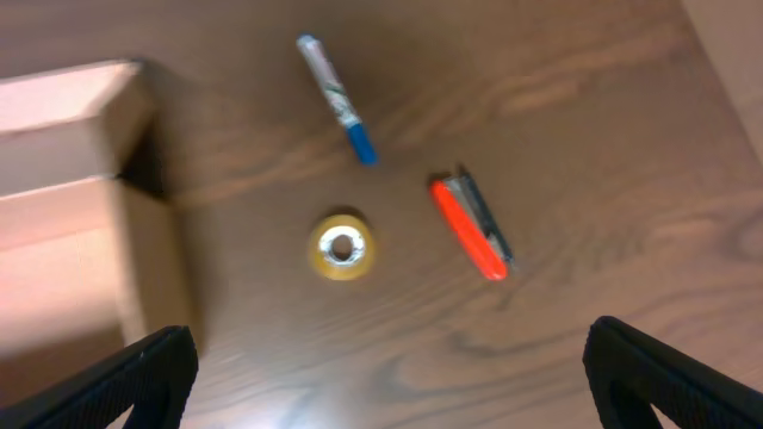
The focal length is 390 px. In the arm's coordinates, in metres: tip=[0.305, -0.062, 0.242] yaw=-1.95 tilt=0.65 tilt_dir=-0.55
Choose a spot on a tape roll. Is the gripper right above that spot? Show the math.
Tape roll: at (335, 267)
Spot straight below the gripper: (341, 312)
Error right in the image: about -0.006 m
Error up in the image: about 0.037 m
Image right, in the arm's axes = (cos(yaw), sin(yaw)) = (cos(-1.95), sin(-1.95)) = (-0.370, -0.929)
Image up, in the arm's axes = (-sin(yaw), cos(yaw)) = (0.929, -0.370)
Move = error right * image right + error up * image up = -0.006 * (-0.370, -0.929) + 0.037 * (0.929, -0.370) = (0.037, -0.008) m
Goal = tip + move = (0.305, -0.062) + (0.037, -0.008) = (0.342, -0.070) m
Length of the move = sqrt(0.037^2 + (-0.008)^2) = 0.038 m
Lined up (within 0.02 m)? 0.038 >= 0.02, so no
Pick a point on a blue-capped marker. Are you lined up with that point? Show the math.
Blue-capped marker: at (308, 43)
Spot straight below the gripper: (341, 312)
Error right in the image: about -0.039 m
Error up in the image: about 0.245 m
Image right, in the arm's axes = (cos(yaw), sin(yaw)) = (cos(-1.95), sin(-1.95)) = (-0.370, -0.929)
Image up, in the arm's axes = (-sin(yaw), cos(yaw)) = (0.929, -0.370)
Move = error right * image right + error up * image up = -0.039 * (-0.370, -0.929) + 0.245 * (0.929, -0.370) = (0.242, -0.054) m
Goal = tip + move = (0.305, -0.062) + (0.242, -0.054) = (0.547, -0.116) m
Length of the move = sqrt(0.242^2 + (-0.054)^2) = 0.248 m
Lined up (within 0.02 m)? 0.248 >= 0.02, so no
